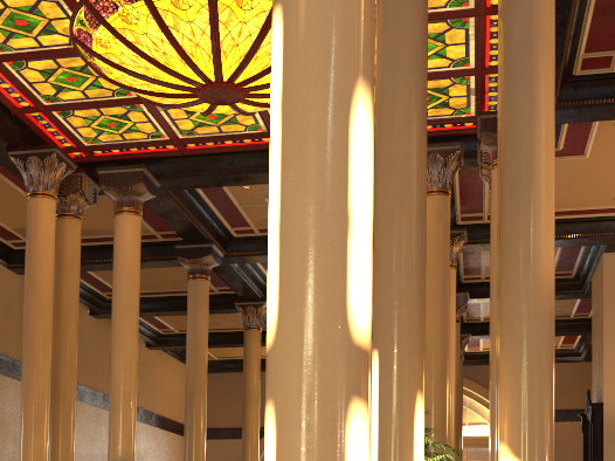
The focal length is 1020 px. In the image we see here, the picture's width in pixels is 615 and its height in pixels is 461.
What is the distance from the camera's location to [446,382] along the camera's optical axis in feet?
39.9

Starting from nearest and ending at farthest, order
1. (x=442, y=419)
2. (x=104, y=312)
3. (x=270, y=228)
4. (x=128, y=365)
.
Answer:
1. (x=270, y=228)
2. (x=442, y=419)
3. (x=128, y=365)
4. (x=104, y=312)

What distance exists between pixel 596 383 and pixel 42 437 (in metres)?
10.0

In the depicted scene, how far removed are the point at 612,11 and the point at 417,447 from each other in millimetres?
5683

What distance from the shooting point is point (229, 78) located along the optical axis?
10.4 m

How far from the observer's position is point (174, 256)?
17.6 metres

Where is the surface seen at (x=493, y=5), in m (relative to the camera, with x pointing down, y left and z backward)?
(-2.03, -1.70, -10.37)

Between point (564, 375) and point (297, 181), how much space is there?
2575cm

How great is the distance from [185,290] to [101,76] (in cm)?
1019

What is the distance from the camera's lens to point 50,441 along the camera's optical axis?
1272cm

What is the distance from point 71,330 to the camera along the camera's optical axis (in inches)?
518

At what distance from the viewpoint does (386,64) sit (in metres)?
7.23

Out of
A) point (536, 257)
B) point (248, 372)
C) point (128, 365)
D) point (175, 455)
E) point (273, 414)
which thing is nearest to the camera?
point (273, 414)

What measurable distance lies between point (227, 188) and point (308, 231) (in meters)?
11.9

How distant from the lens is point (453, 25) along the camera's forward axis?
1071cm

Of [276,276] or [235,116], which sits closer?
[276,276]

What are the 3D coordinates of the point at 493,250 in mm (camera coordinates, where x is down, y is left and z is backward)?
(244, -2071, -11682)

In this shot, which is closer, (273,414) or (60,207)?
(273,414)

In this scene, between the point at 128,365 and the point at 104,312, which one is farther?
the point at 104,312

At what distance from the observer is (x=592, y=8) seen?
10.5 m

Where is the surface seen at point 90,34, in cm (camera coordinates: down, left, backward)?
(-181, 211, -1034)

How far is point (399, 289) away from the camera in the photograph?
675cm

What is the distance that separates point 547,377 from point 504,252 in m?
0.87
